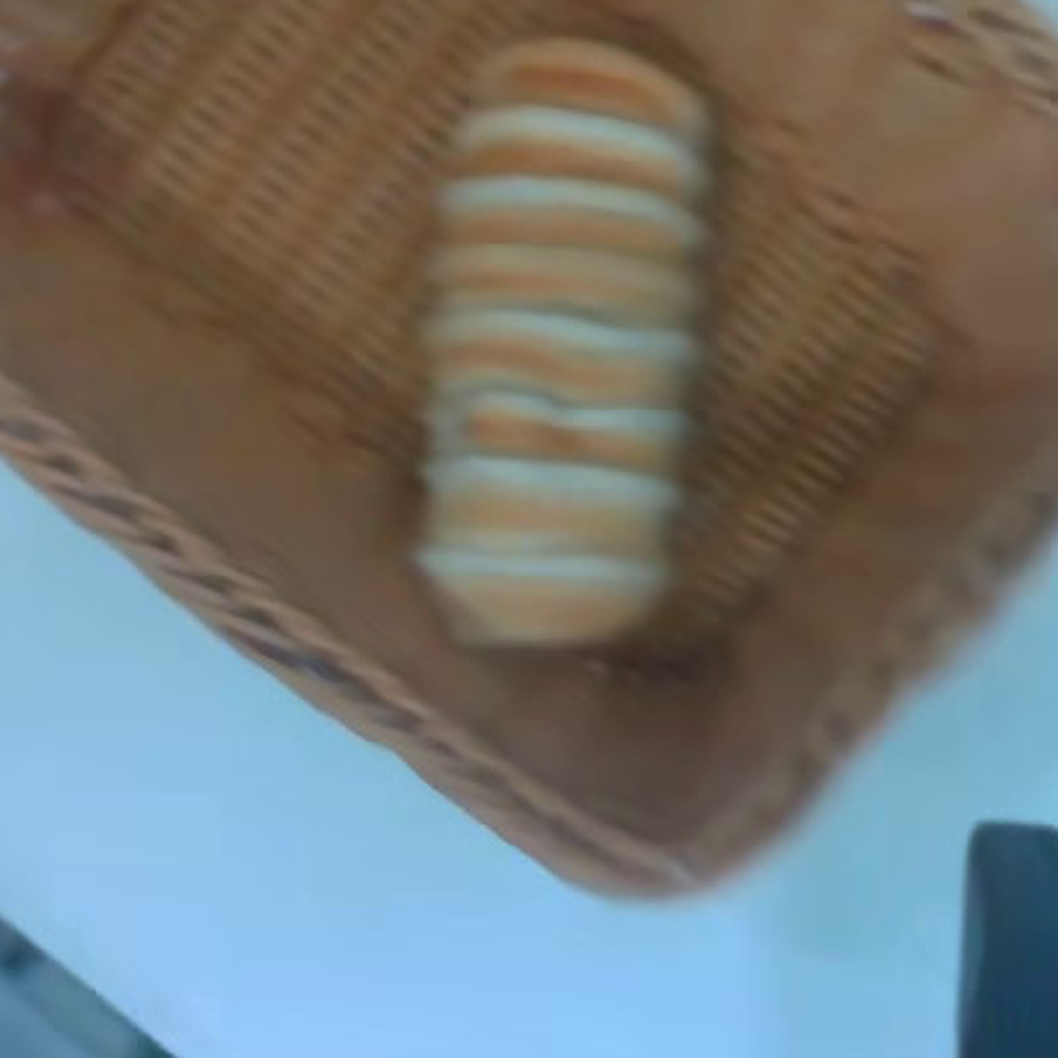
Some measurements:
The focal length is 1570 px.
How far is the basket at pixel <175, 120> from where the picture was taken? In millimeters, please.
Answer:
401 mm.
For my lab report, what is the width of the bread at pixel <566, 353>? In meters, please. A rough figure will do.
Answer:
0.06 m.
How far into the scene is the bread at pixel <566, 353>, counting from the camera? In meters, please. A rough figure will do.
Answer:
0.36 m.
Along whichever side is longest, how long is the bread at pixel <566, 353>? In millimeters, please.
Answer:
140 mm.
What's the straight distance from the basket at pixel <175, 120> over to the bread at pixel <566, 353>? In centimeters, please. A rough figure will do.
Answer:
13 cm.
